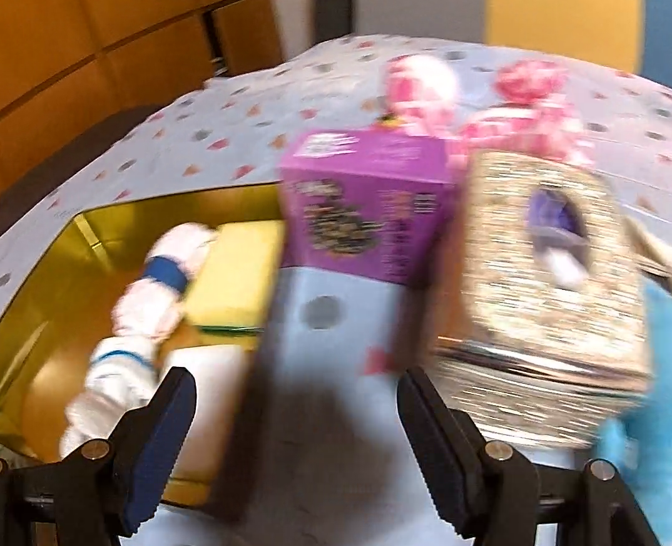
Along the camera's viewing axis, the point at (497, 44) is 74 centimeters out.
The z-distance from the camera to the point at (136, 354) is 24 centimeters.
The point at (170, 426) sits 9 centimeters from the camera.
